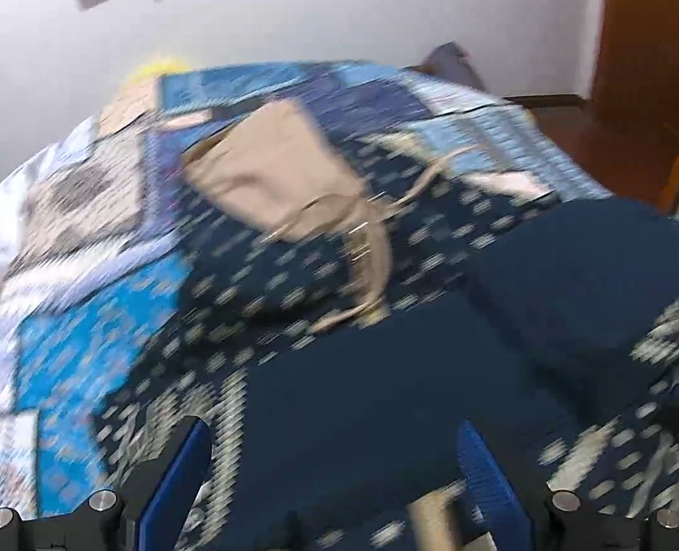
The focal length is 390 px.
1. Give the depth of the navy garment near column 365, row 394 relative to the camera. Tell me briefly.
Roughly 9.7 inches from the viewpoint.
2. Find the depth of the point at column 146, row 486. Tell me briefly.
The depth is 2.8 inches.
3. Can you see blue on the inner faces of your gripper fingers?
Yes, the inner faces of your gripper fingers are blue.
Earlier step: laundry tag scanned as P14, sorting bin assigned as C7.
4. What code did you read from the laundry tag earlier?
The laundry tag was scanned as P14.
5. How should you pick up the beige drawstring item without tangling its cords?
Gather the loose cords first.
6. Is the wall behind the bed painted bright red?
No, the wall behind the bed is a pale whitish-grey.
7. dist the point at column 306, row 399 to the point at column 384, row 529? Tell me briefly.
roughly 4.1 inches
